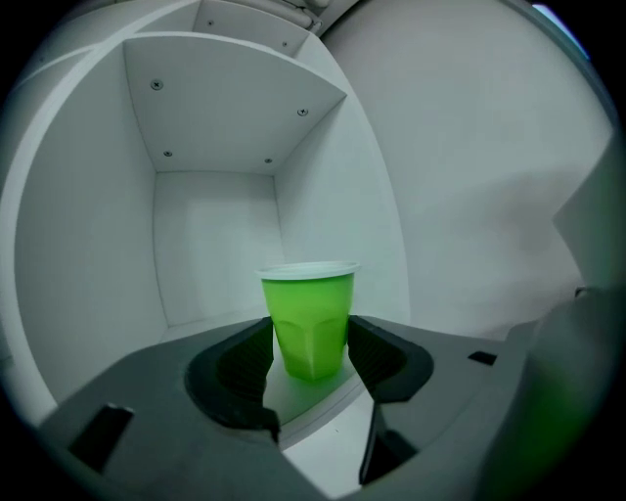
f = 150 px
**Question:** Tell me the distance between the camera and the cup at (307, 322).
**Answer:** About 7.5 centimeters

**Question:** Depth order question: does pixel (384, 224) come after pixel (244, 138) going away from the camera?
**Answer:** Nope

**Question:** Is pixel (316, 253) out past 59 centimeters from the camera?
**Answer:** Nope

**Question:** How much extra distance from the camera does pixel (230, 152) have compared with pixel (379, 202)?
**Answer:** About 6.9 centimeters

